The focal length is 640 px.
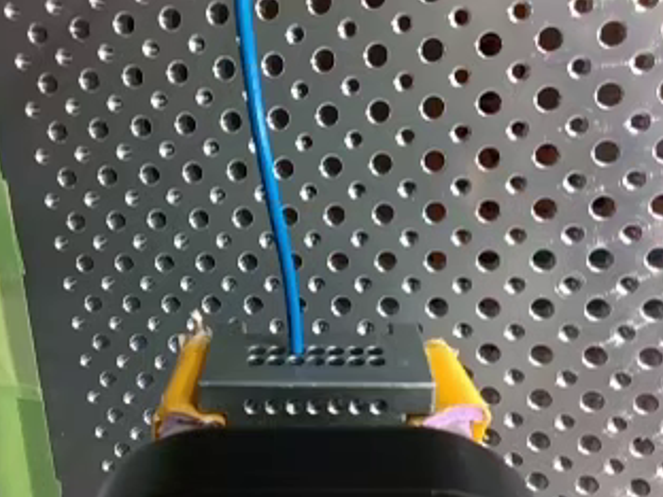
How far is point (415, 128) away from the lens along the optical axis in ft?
0.807

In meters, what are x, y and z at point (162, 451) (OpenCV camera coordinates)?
(-0.022, 0.026, 0.082)

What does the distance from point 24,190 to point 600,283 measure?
249 mm

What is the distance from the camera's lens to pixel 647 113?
0.229 metres

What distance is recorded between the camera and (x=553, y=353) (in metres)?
0.262

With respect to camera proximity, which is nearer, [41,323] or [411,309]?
[411,309]

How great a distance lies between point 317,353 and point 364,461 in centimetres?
4.2

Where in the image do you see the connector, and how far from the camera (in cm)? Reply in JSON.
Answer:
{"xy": [315, 368], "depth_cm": 11.3}

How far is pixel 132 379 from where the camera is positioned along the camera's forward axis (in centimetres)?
30.8

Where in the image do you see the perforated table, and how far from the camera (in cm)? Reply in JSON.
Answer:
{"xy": [542, 209], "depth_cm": 25.0}

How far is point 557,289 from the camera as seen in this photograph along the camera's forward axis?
0.253 metres

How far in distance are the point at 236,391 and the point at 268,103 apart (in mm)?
167

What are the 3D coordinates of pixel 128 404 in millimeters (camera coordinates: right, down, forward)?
(-101, 78, 313)

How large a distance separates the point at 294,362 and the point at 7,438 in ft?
0.948

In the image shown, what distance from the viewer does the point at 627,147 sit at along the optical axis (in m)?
0.234

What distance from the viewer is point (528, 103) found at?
23.6cm

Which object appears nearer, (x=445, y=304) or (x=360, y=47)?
(x=360, y=47)

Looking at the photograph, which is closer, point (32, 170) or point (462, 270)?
point (462, 270)

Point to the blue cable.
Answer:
(273, 187)

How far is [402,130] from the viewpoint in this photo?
0.248 metres
